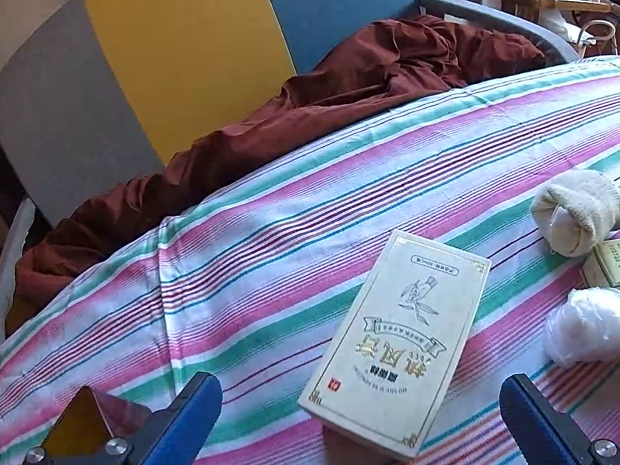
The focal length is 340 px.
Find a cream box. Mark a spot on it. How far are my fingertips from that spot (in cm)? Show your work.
Where the fingertips would meet: pixel (359, 363), depth ~ 13.1 cm
Cream box: pixel (396, 345), depth ~ 13.2 cm
Forward = object depth - fingertip depth = 13.2 - 13.1 = 0.1 cm
Right of the fingertips ~ 1.5 cm
Down from the fingertips ~ -0.7 cm
Distance = sqrt(forward**2 + right**2 + down**2) = sqrt(0.1**2 + 1.5**2 + (-0.7)**2) = 1.7 cm
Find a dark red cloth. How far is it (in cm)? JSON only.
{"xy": [319, 114], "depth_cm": 30.7}
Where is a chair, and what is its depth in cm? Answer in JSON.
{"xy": [188, 32], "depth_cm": 50.0}
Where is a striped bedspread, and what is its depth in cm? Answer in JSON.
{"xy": [264, 244], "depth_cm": 23.8}
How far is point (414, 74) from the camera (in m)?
0.413
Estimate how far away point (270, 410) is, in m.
0.176
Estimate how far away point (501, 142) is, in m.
0.265
